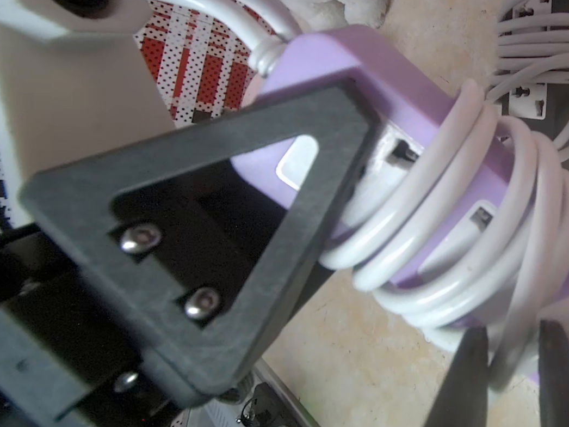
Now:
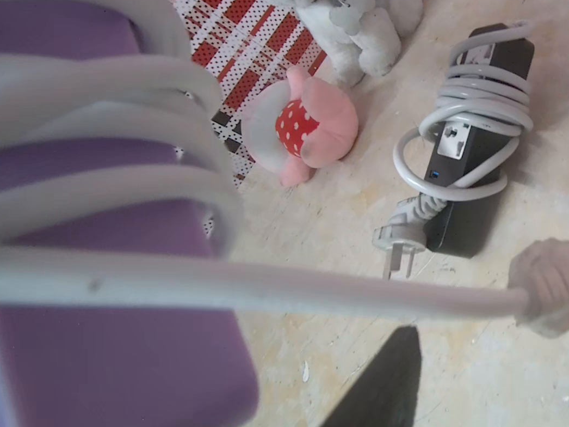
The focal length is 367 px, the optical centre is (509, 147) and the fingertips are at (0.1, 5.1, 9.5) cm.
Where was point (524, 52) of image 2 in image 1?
out of view
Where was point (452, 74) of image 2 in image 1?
[506, 30]
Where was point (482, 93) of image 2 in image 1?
[552, 46]
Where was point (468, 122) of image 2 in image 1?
[544, 80]
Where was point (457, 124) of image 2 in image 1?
[529, 84]
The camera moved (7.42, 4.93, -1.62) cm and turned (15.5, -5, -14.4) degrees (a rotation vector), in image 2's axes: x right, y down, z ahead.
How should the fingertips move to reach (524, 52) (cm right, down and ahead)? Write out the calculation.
Same point in image 1: out of view, so can't triangulate
Depth ~ 26.8 cm
Right of the camera ~ 1.0 cm
Down from the camera ~ -6.5 cm
Offset = (right, down, depth) - fingertips = (1.0, -6.5, 26.8) - (0.1, 5.1, 9.5) = (0.9, -11.6, 17.3) cm
Between the fingers? no
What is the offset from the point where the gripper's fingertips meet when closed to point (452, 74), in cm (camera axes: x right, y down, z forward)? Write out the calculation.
Same point in image 1: (506, 30)
Lens distortion: small
Corrected for the turn = (506, 30) rotated by (-15.5, 5, 14.4) degrees = (553, 138)
Parallax in x = 553 - 452 = 101 px
Pixels from centre = 553 - 509 = 44 px
Depth = (focal length * move right - pixels from centre * move ahead) / parallax = (367 * 7.42 - 44 * (-1.62)) / 101 = (2723.14 - (-71.28)) / 101 = 2794.42 / 101 = 27.7 cm
Right of the camera ~ -4.3 cm
Down from the camera ~ -5.2 cm
Offset = (right, down, depth) - fingertips = (-4.3, -5.2, 27.7) - (0.1, 5.1, 9.5) = (-4.4, -10.3, 18.2) cm
Between the fingers? no
